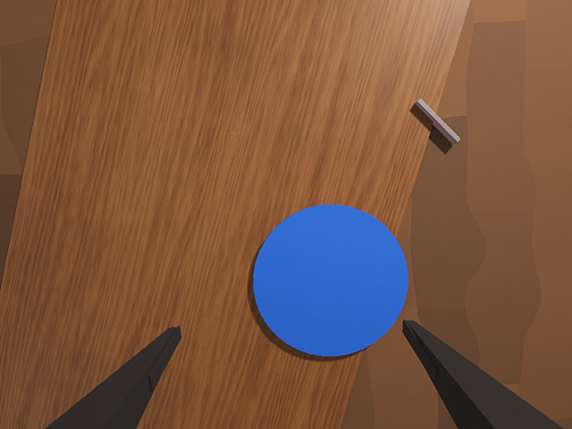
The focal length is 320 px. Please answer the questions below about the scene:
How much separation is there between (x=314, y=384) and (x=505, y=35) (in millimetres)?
254

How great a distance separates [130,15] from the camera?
193 mm

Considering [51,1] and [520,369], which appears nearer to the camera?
[51,1]

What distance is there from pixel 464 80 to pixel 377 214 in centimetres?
9.9

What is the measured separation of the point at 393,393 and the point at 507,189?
0.509 feet

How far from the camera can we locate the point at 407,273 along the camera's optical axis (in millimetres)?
209

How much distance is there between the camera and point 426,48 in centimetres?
19.5

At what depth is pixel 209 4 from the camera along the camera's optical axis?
7.58 inches

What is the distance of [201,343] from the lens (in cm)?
21.1

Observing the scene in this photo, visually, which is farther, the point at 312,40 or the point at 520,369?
the point at 520,369

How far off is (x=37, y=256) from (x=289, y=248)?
0.536 ft

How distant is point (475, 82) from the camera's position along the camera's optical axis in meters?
0.198

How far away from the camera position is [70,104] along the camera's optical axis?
19.8 cm

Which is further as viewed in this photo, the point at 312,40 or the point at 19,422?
the point at 19,422

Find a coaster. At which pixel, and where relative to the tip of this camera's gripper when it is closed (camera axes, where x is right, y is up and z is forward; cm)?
[330,280], offset (2.6, 0.5, 7.3)

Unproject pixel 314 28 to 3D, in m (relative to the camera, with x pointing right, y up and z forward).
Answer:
(0.017, 0.114, 0.194)

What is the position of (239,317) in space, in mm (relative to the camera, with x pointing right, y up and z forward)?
(-30, -68, 210)

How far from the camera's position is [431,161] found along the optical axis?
0.203 metres
